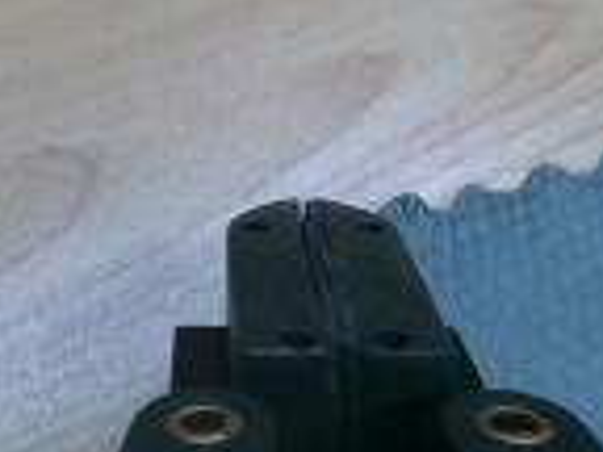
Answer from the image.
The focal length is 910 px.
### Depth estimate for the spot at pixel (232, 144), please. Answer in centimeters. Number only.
13.2

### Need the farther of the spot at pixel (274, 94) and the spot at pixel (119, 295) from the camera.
spot at pixel (274, 94)

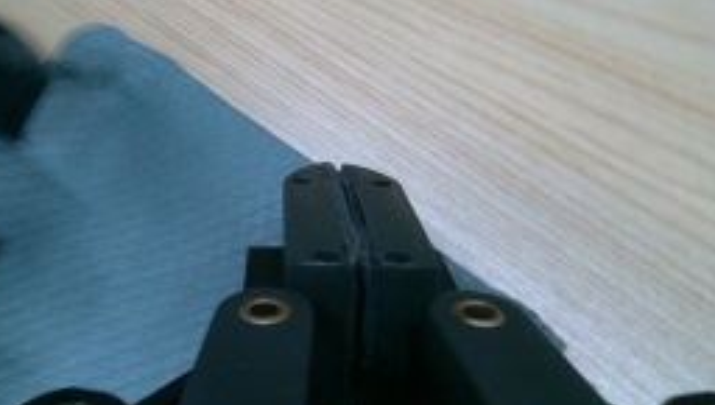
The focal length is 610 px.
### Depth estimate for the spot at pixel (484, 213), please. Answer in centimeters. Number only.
12.2

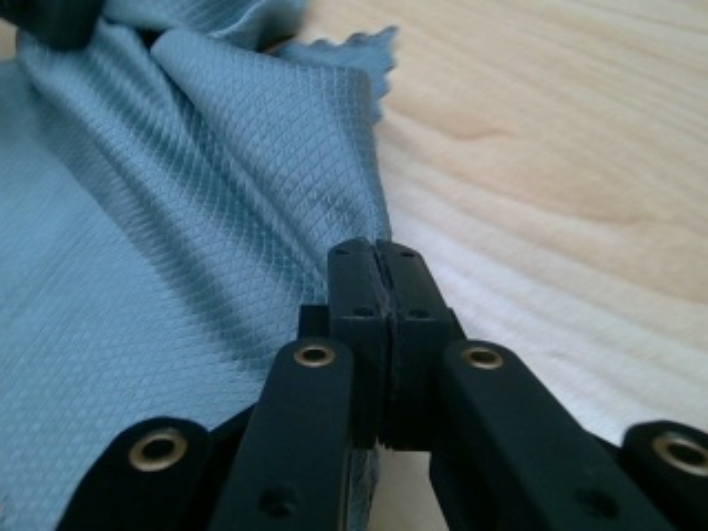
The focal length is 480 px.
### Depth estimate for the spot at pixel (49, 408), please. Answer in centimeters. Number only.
10.6

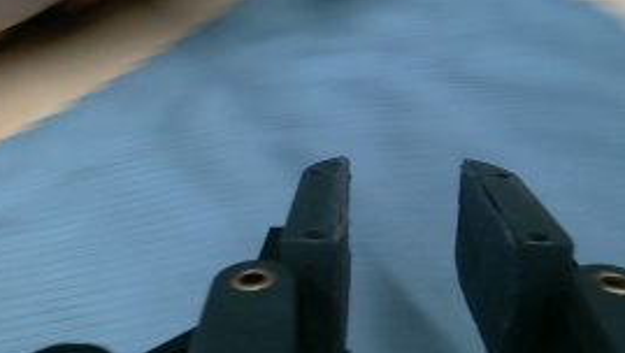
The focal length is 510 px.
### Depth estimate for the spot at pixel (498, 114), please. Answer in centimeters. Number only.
15.9

